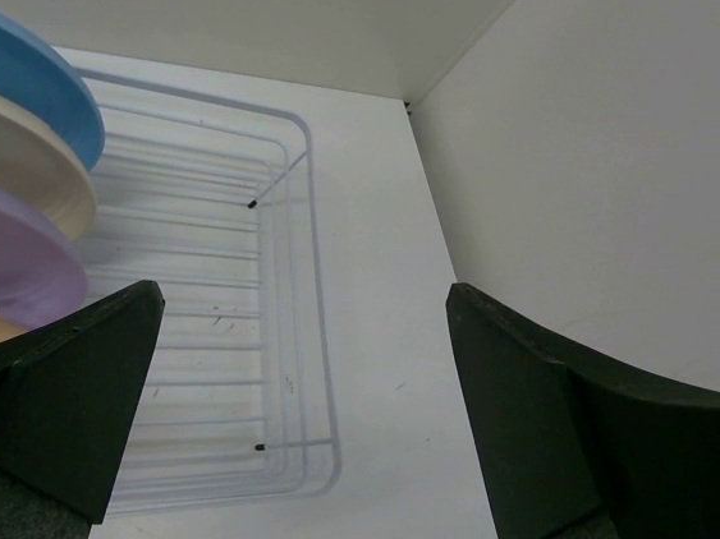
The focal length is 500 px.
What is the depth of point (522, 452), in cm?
9.1
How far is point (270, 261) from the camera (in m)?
0.506
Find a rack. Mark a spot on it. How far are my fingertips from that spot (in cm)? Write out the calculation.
Where the fingertips would meet: at (302, 293), depth ~ 14.9 cm
Rack: at (203, 175), depth ~ 51.5 cm
Forward = object depth - fingertip depth = 51.5 - 14.9 = 36.6 cm
Right of the fingertips ~ -11.5 cm
Down from the fingertips ~ -7.4 cm
Total distance = sqrt(forward**2 + right**2 + down**2) = sqrt(36.6**2 + (-11.5)**2 + (-7.4)**2) = 39.1 cm
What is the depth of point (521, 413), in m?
0.092
